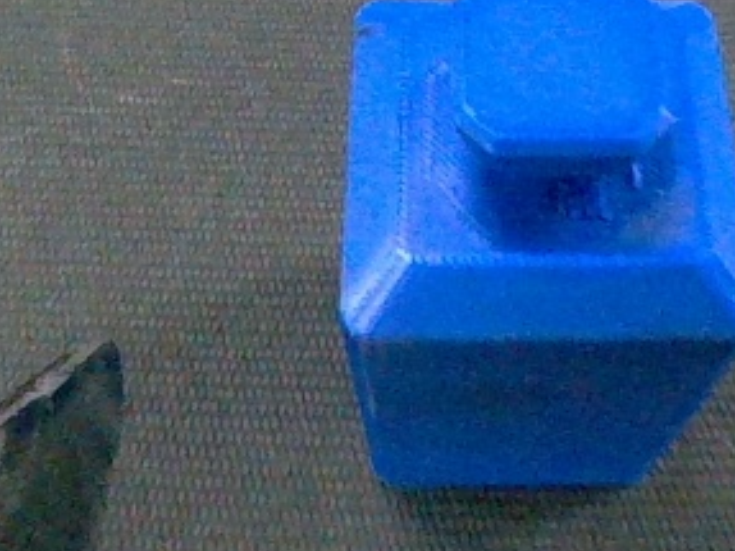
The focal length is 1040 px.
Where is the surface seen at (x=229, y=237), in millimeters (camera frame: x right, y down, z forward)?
(-26, -8, 204)

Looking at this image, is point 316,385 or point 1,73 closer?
point 316,385

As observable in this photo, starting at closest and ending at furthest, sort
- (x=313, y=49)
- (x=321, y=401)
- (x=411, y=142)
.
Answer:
(x=411, y=142)
(x=321, y=401)
(x=313, y=49)

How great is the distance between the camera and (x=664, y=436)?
0.485ft

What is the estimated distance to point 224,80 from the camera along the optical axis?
0.221 m

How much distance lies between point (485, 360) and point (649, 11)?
43 mm

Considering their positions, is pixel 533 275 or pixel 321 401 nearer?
pixel 533 275

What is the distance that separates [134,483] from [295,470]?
0.089 ft

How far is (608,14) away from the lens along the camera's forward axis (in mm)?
111

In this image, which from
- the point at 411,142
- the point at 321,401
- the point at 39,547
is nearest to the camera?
the point at 39,547

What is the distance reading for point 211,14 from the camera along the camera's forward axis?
9.02 inches

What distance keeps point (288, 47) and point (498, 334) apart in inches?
5.05

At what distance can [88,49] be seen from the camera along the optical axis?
227 mm

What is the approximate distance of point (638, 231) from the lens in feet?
0.365

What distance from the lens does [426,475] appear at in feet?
0.554

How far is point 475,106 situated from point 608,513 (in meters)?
0.095

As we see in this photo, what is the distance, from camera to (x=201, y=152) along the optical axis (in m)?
0.213

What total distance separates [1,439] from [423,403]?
61 millimetres

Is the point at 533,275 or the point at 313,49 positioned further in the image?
the point at 313,49

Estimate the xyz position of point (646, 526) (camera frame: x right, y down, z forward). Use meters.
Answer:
(0.047, 0.042, 0.175)

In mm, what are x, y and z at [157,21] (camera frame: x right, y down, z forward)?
(-46, -56, 229)

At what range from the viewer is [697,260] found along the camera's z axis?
4.30 inches

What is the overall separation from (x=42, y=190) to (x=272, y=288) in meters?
0.052
